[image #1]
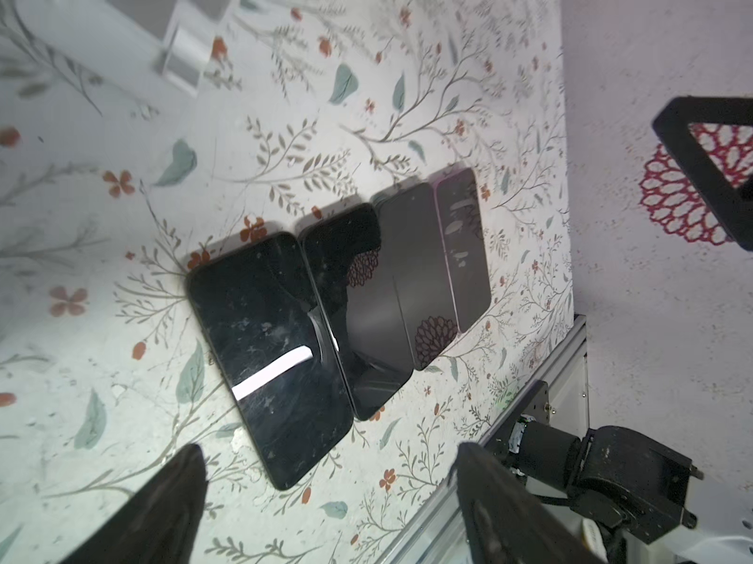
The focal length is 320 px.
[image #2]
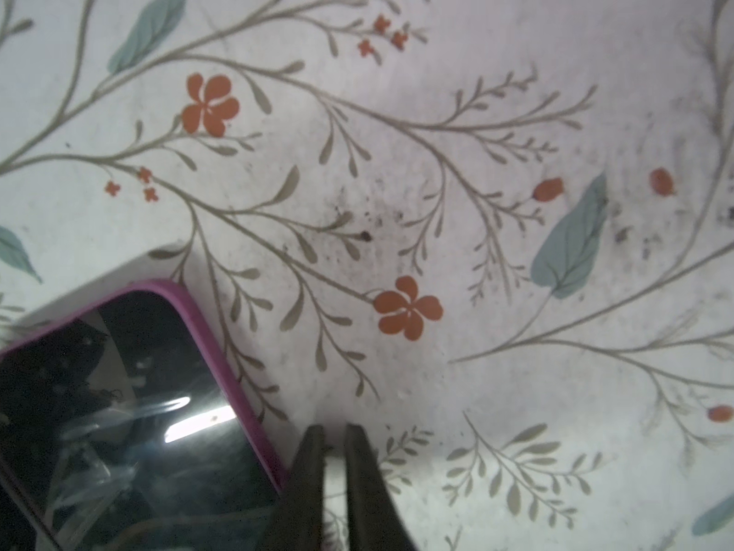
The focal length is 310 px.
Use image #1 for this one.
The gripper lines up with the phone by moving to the left.
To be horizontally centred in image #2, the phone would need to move right.
